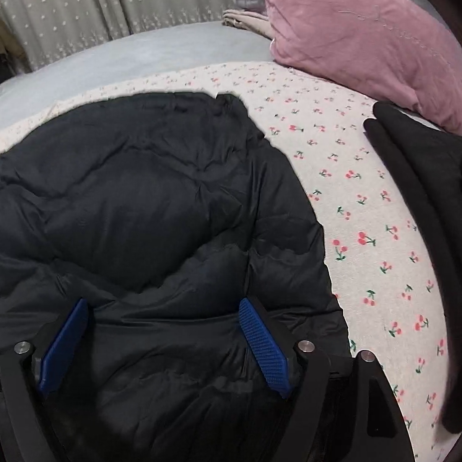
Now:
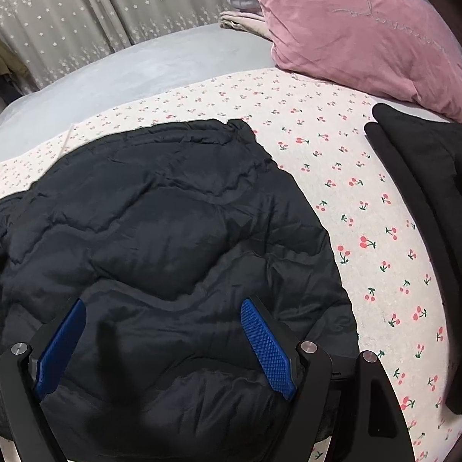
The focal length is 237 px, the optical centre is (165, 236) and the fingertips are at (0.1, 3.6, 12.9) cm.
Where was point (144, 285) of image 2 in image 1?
[106, 271]
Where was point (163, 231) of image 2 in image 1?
[131, 205]
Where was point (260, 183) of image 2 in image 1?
[251, 160]
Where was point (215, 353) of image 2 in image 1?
[183, 354]
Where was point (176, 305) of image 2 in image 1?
[141, 299]
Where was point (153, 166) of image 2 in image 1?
[128, 128]
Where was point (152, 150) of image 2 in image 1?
[129, 115]
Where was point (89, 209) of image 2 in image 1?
[48, 171]
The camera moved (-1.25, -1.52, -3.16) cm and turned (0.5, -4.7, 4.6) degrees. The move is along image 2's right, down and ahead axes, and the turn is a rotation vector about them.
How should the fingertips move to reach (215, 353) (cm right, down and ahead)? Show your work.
In image 1: (183, 354)
Lens distortion: too large to triangulate
Depth by eye ≈ 11.8 cm
Right of the camera ≈ 2.8 cm
Down from the camera ≈ 6.5 cm
Offset = (right, down, depth) - fingertips = (2.8, 6.5, 11.8) - (0.1, 3.6, 12.9) = (2.7, 2.9, -1.1) cm
Between the fingers? no
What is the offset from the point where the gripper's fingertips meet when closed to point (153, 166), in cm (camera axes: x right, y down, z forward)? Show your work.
In image 1: (128, 128)
Lens distortion: too large to triangulate
Depth by eye ≈ 19.5 cm
Right of the camera ≈ -1.0 cm
Down from the camera ≈ -6.0 cm
Offset = (right, down, depth) - fingertips = (-1.0, -6.0, 19.5) - (0.1, 3.6, 12.9) = (-1.1, -9.6, 6.6) cm
Between the fingers? no
